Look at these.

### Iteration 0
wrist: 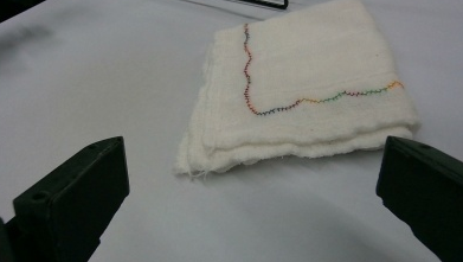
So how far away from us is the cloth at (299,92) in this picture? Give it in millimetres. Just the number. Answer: 167
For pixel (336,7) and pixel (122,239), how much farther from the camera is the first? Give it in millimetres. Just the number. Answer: 68
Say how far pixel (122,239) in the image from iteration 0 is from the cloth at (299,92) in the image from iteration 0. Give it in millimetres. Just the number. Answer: 140
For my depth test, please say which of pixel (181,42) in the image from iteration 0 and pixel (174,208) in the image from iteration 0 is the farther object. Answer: pixel (181,42) in the image from iteration 0

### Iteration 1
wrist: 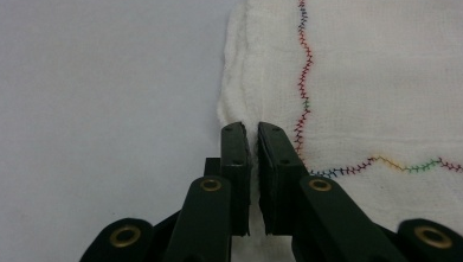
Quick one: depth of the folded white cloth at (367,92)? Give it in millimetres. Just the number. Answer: 102
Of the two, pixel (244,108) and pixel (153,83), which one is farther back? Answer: pixel (153,83)
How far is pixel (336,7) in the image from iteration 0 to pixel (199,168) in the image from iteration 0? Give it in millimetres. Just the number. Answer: 177
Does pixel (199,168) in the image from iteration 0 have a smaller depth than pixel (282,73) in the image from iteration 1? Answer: no
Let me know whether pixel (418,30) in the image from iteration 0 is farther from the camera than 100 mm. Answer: yes
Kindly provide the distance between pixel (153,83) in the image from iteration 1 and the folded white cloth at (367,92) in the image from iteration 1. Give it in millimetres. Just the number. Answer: 103
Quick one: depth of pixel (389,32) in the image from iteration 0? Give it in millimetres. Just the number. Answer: 205
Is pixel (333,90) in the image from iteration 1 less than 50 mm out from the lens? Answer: no
